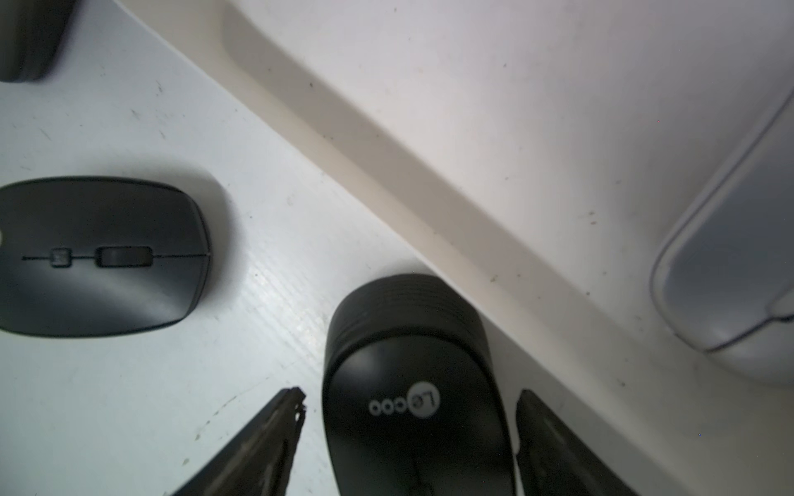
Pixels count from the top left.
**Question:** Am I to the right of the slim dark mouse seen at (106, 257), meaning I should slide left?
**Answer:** yes

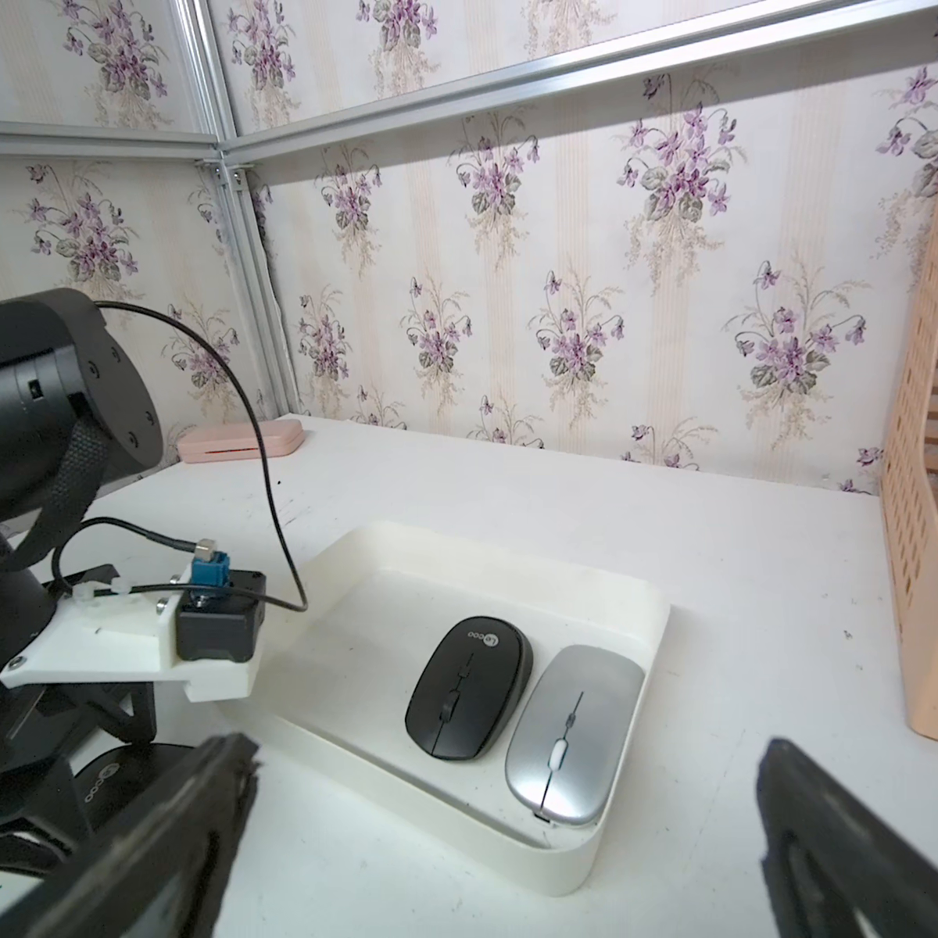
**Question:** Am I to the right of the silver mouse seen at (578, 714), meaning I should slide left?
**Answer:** no

